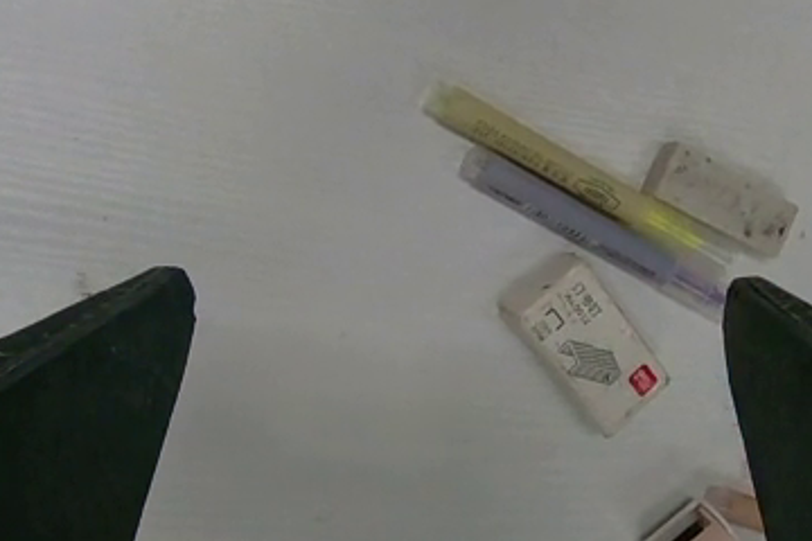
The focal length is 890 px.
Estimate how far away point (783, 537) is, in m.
0.12
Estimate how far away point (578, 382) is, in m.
0.28
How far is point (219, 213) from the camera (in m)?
0.26
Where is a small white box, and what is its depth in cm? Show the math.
Position in the image: (555, 305)
Endpoints: (530, 275), (643, 404)
Size in pixels = √((643 − 530)² + (404 − 275)²) = 171 px
Real size ≈ 5.6 cm
Distance from the camera = focal length × real size / size in pixels = 890 × 5.6 / 171 = 29.1 cm
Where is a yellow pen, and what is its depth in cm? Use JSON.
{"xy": [472, 118], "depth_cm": 27.4}
